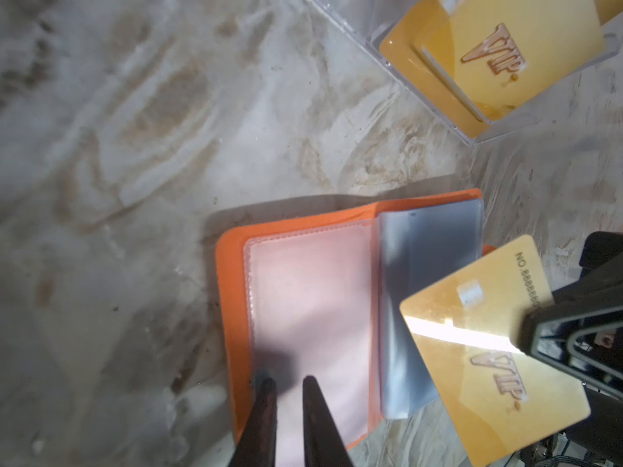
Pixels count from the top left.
Let me know the depth of the spot at (217, 88).
[a] 0.08 m
[b] 0.16 m
Answer: a
Let me know the depth of the spot at (414, 102).
[a] 0.14 m
[b] 0.24 m
Answer: a
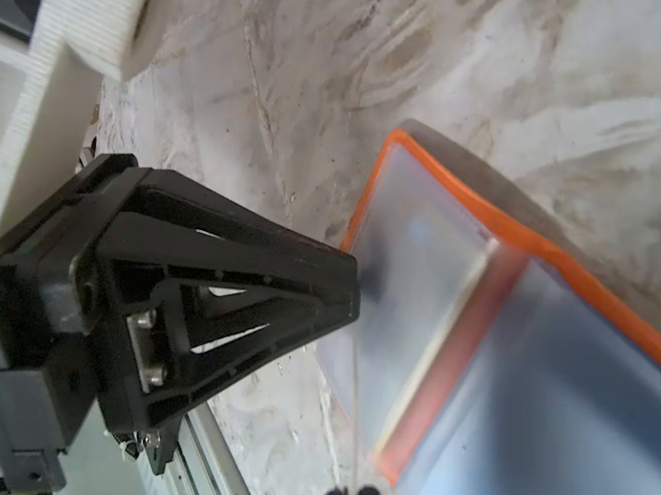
Let me know the depth of the spot at (128, 207).
[a] 0.09 m
[b] 0.27 m
[c] 0.06 m
[d] 0.16 m
Answer: d
Let me know the depth of the spot at (440, 161).
[a] 0.24 m
[b] 0.16 m
Answer: b
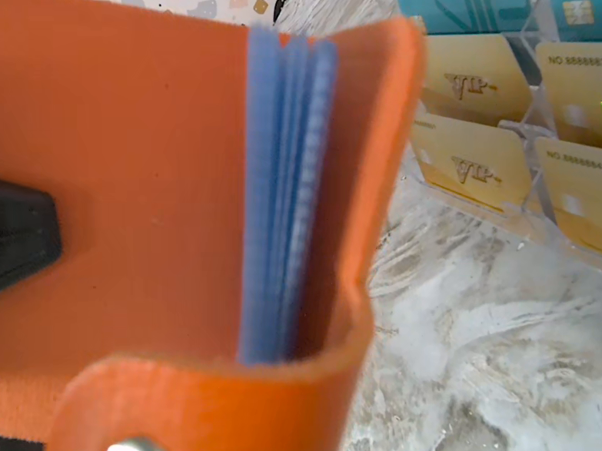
Let me know the depth of the spot at (128, 112).
[a] 0.21 m
[b] 0.11 m
Answer: b
Let me know the depth of the spot at (62, 228).
[a] 0.31 m
[b] 0.51 m
[c] 0.11 m
[d] 0.19 m
Answer: c
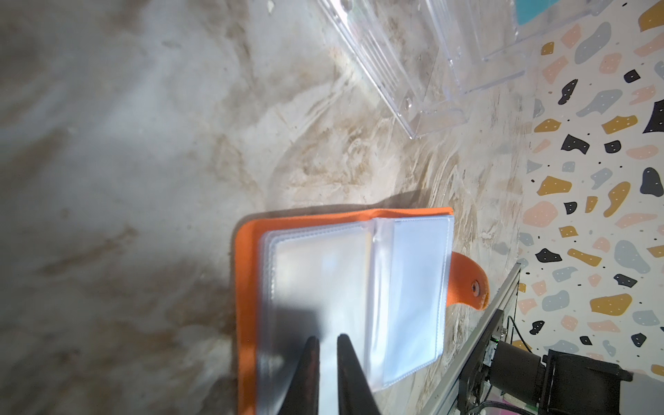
Let me know the depth of the spot at (187, 292).
[a] 0.02 m
[b] 0.01 m
[c] 0.03 m
[d] 0.07 m
Answer: d
Let me know the depth of the spot at (267, 333).
[a] 0.06 m
[b] 0.04 m
[c] 0.09 m
Answer: c
